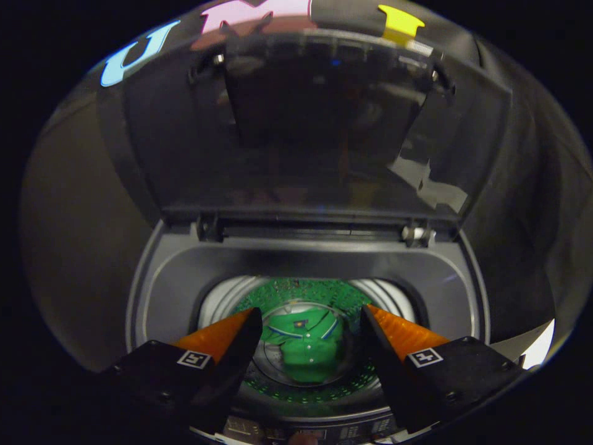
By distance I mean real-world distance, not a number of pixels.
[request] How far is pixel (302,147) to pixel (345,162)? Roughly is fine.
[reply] Straight line: 0.04 m.
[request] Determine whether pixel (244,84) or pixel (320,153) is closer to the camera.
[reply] The closer one is pixel (244,84).
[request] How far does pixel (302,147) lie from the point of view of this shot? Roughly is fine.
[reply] The depth is 0.17 m.
